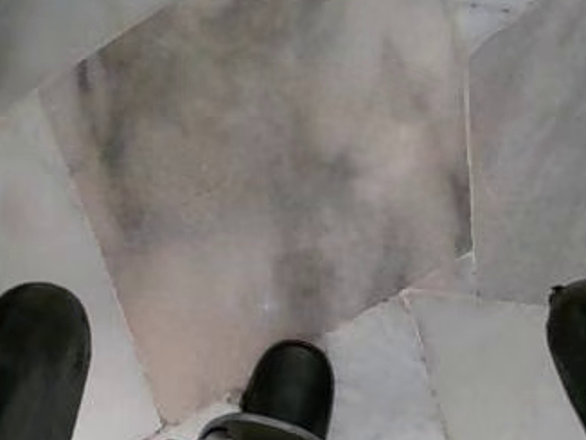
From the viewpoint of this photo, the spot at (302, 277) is 621 millimeters away.
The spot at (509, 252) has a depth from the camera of 619 millimeters.
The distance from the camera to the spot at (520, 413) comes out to 613 millimeters.
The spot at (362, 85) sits 627 millimeters from the camera.
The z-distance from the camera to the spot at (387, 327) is 618 millimeters.
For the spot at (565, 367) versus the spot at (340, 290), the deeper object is the spot at (340, 290).
